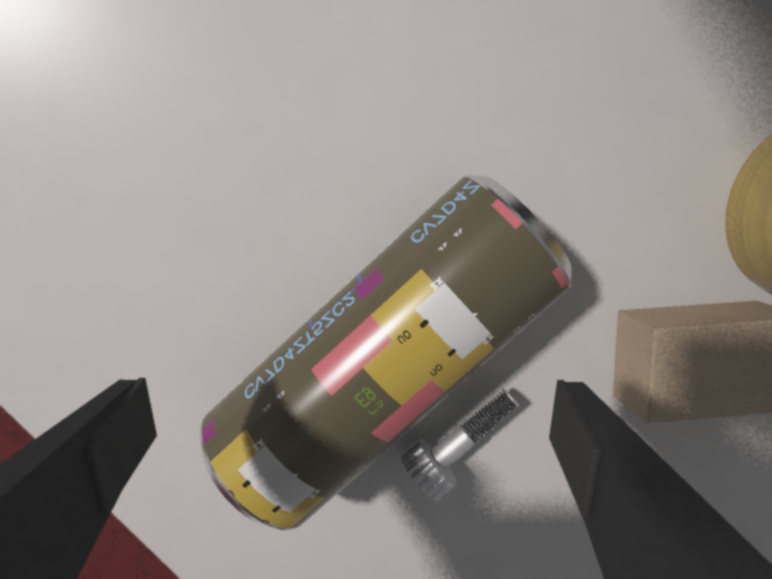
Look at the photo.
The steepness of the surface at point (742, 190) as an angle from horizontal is 87 deg.
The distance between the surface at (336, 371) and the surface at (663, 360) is 12.5 cm.
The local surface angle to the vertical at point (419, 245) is 30 deg.
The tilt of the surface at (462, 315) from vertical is 90 deg.
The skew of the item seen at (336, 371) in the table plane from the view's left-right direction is 42 deg.
